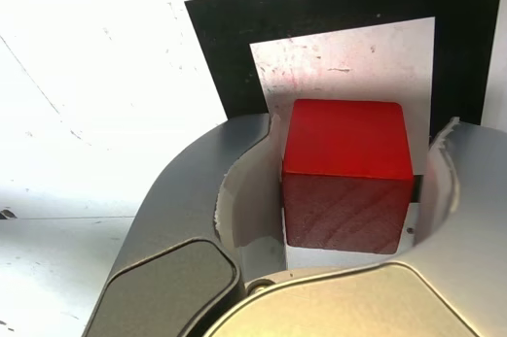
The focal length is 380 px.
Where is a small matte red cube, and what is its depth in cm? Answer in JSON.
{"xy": [346, 165], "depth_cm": 11.5}
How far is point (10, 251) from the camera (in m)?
0.267
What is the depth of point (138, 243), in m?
0.078
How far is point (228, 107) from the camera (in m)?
0.154
